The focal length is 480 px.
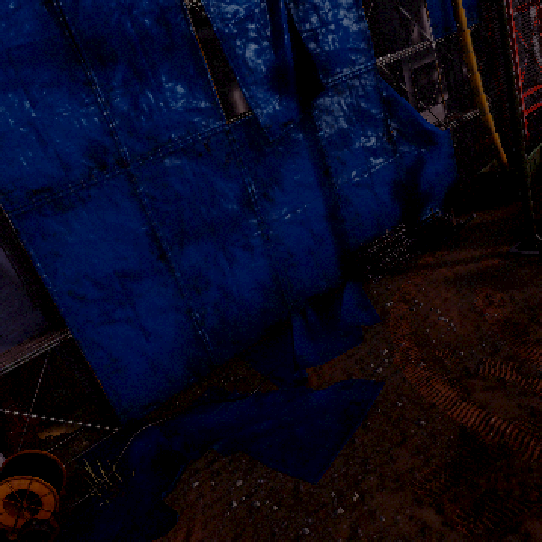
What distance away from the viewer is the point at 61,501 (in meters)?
13.8

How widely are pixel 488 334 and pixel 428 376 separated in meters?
2.53

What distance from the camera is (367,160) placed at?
21.6m

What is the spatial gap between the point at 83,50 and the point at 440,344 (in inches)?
550

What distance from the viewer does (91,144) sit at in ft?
48.7

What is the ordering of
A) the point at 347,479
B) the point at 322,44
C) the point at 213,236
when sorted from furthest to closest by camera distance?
the point at 322,44 > the point at 213,236 > the point at 347,479

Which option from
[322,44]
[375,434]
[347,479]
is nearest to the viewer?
[347,479]

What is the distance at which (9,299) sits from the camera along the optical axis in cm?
2308

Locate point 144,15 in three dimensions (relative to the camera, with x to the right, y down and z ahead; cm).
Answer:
(-400, -797, 1542)

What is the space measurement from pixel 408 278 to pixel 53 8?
50.4ft

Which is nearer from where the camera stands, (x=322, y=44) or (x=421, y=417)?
(x=421, y=417)

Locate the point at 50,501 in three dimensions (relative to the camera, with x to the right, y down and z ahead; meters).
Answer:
(-5.91, 6.20, 12.45)

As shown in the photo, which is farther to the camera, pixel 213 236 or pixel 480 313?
pixel 213 236

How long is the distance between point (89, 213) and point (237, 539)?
10.3m

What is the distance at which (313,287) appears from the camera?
2058cm

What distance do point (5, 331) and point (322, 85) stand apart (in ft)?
50.7

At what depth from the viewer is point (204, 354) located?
17.9m

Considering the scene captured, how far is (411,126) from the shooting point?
22.5m

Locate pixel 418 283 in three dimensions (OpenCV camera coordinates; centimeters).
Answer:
(582, 52, 1930)

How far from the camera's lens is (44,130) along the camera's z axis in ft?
46.1

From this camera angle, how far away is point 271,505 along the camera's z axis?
11.3 metres

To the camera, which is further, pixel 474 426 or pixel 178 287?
pixel 178 287

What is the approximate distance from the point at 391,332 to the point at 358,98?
10332 mm
